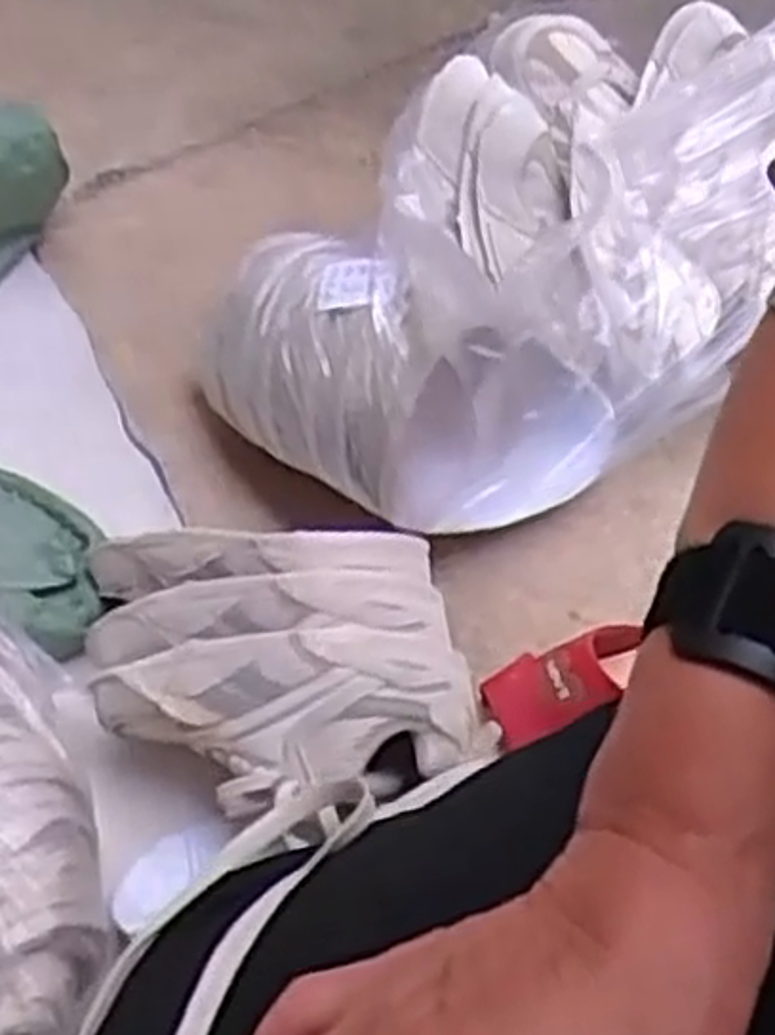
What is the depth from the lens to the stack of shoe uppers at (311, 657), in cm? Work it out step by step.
Opposite edges: (89, 673), (471, 673)
Physical size across the line of sight ≈ 21.8 cm
Size in pixels = 471 - 89 = 382 px
Focal length ≈ 1290 px
Depth = focal length · physical size / size in pixels = 1290 · 21.8 / 382 = 73.6 cm
